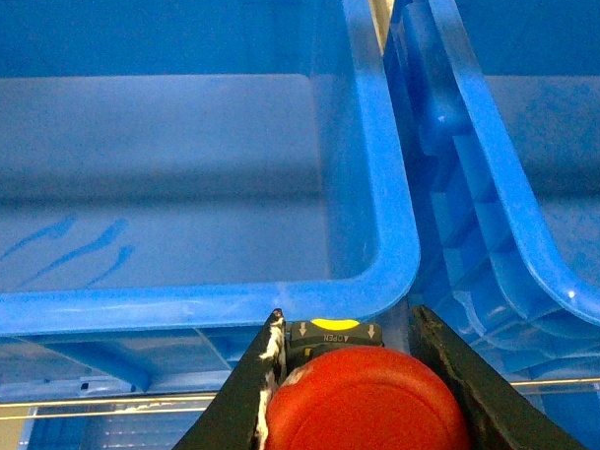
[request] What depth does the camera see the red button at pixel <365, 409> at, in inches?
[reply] about 2.5 inches
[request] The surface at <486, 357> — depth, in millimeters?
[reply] about 237 millimeters
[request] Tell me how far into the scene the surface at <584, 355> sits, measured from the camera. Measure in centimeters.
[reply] about 20.2 centimeters
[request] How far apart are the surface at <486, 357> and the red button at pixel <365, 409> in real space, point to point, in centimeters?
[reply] about 20.7 centimeters
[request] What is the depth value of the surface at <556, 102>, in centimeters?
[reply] about 42.0 centimeters
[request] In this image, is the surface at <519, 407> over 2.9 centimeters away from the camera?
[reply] yes
